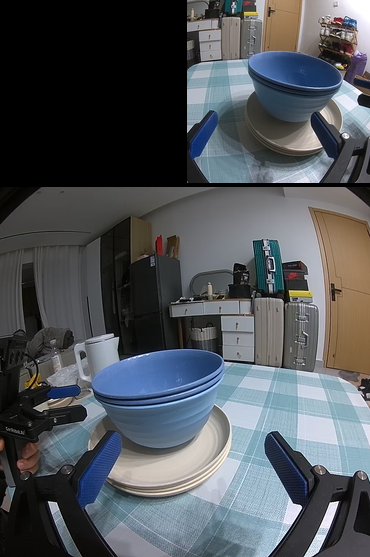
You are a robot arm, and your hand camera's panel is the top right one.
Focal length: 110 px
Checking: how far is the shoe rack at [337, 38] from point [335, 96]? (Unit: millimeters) 1813 mm
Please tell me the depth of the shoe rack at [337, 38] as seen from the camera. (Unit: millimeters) 1656 mm
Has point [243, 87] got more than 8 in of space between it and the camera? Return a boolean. true
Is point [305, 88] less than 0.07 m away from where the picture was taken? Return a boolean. false
